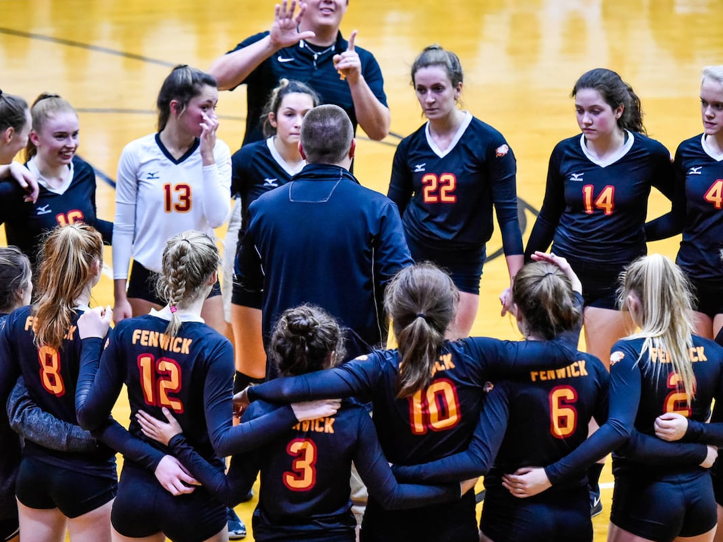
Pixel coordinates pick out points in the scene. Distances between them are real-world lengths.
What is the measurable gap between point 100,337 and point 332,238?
1.14 metres

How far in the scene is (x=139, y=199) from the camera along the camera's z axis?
11.4 meters

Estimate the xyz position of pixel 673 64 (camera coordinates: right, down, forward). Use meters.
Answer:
(3.65, -2.41, 26.96)

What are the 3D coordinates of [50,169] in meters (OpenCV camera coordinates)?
(-1.56, -0.51, 11.57)

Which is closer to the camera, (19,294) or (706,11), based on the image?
(19,294)

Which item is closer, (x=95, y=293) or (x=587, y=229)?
(x=587, y=229)

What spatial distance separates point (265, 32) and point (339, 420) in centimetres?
580

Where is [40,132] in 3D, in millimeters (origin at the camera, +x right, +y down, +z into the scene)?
(-1579, -683, 11339)

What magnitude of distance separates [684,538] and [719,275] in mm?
2975

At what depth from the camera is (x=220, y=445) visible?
7.73 metres

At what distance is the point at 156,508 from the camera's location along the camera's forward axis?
8.06 m

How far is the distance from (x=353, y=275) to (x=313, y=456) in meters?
1.56

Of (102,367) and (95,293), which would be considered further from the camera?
(95,293)

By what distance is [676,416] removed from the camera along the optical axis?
8.12 m

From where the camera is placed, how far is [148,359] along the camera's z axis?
26.2 ft

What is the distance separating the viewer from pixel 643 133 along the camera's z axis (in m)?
12.0

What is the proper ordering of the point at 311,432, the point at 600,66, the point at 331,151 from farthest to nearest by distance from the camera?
the point at 600,66 > the point at 331,151 > the point at 311,432

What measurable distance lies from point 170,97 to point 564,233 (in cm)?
214

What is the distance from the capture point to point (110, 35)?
29746 mm

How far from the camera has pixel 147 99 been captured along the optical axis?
980 inches

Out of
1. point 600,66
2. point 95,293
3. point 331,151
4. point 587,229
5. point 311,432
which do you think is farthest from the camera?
point 600,66

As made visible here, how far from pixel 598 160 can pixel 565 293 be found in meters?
3.56

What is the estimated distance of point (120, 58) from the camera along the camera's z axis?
2784cm
